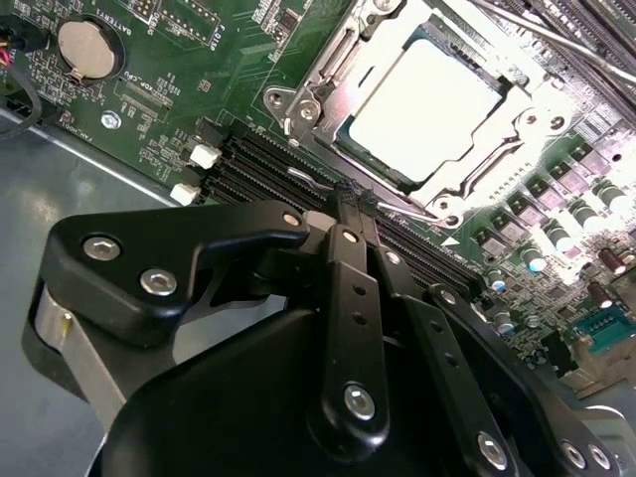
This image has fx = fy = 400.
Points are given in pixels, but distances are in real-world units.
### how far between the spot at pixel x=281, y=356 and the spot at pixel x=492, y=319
~173 mm

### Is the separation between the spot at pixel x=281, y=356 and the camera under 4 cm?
no

